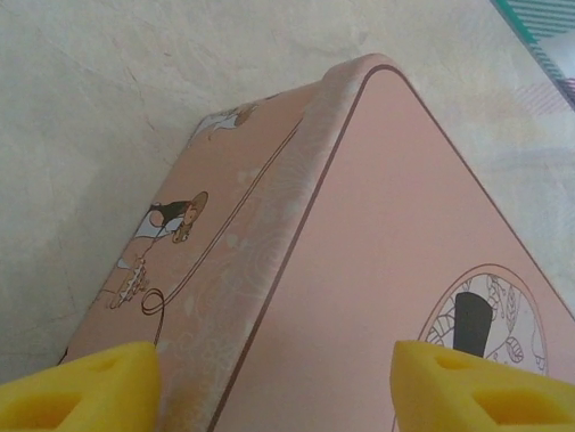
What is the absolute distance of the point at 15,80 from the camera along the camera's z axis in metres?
0.136

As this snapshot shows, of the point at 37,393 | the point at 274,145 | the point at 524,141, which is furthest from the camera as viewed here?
the point at 524,141

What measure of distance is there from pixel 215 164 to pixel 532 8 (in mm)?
412

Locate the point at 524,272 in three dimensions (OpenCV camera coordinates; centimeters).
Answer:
(9.7, 2.3, 18.8)

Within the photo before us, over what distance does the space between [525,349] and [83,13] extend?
213 mm

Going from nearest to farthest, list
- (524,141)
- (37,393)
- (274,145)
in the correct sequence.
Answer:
(37,393)
(274,145)
(524,141)

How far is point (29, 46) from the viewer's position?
0.455 feet

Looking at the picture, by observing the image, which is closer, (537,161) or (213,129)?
(213,129)

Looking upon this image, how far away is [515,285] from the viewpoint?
7.13 inches

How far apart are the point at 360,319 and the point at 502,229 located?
89mm

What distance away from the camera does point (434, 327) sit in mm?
141

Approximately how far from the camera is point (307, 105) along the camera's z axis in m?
0.130

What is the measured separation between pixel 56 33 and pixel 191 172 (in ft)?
0.213

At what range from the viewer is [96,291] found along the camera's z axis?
0.507ft

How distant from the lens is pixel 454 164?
15.1cm

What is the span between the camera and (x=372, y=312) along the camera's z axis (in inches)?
4.77

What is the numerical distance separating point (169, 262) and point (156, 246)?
1.4 centimetres

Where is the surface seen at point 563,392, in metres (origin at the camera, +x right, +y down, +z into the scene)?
(0.042, 0.027, 0.070)

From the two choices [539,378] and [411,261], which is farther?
[411,261]

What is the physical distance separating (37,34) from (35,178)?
4.7 cm

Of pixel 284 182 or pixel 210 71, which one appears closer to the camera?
pixel 284 182

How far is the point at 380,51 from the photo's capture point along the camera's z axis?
26.5 cm

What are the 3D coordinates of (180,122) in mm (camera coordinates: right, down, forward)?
(-43, -37, 176)
